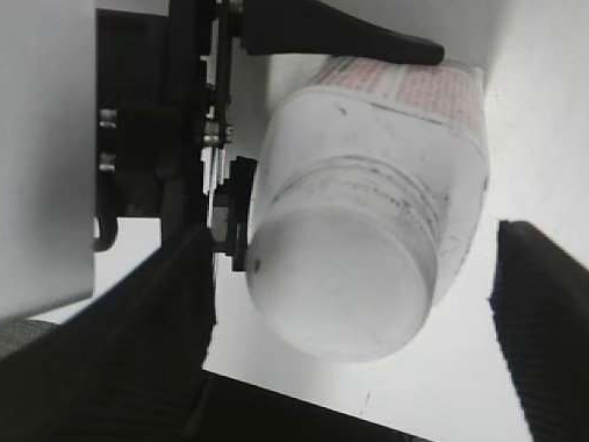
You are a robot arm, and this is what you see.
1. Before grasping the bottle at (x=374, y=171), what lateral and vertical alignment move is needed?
Go 0.2 in to the right and 0.7 in up.
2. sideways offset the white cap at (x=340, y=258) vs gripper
It comes to 0.1 in to the left.
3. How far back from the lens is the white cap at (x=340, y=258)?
The white cap at (x=340, y=258) sits about 4.5 in away.
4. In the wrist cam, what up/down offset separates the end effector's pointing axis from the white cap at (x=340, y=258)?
Offset is 0.2 in up.
